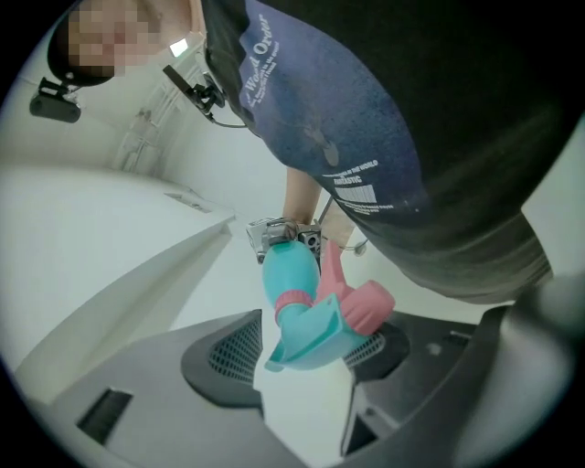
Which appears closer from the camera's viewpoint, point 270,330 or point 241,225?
point 270,330

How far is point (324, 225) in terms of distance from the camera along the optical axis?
97.07 inches

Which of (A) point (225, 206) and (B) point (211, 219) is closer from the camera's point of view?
(B) point (211, 219)

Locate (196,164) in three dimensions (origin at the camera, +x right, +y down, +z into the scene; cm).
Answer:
(-159.8, -111.7, 181.6)

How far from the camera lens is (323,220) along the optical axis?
8.419 ft

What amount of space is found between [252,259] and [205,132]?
7.391 ft

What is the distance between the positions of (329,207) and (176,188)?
255.5cm

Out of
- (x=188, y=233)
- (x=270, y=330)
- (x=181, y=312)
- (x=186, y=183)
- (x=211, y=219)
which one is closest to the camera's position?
(x=181, y=312)

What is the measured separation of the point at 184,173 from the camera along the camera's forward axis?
1.783 m

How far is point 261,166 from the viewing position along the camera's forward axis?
211.1 cm

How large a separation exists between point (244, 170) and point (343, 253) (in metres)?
2.090

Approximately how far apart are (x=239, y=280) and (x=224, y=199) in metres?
1.700

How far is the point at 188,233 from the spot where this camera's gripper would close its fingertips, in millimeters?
812

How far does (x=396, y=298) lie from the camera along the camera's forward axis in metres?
0.330

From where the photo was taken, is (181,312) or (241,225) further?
(241,225)

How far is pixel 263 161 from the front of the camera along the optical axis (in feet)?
6.900

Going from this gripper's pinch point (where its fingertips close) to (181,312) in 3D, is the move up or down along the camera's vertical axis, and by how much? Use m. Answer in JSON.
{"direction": "down", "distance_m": 0.235}

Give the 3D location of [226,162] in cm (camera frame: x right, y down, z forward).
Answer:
(-112.2, -114.2, 194.6)

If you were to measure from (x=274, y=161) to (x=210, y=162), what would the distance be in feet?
3.455

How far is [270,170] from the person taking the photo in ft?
7.075

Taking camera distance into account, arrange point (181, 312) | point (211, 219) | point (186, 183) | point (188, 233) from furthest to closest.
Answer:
point (186, 183), point (211, 219), point (188, 233), point (181, 312)

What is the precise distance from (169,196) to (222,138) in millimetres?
1358

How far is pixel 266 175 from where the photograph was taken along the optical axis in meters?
2.158

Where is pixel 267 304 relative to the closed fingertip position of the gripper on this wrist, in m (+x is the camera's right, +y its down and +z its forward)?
(-0.164, 0.341, 0.589)

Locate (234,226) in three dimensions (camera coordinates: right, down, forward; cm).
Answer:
(-78.2, -8.7, 167.0)

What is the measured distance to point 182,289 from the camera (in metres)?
0.476
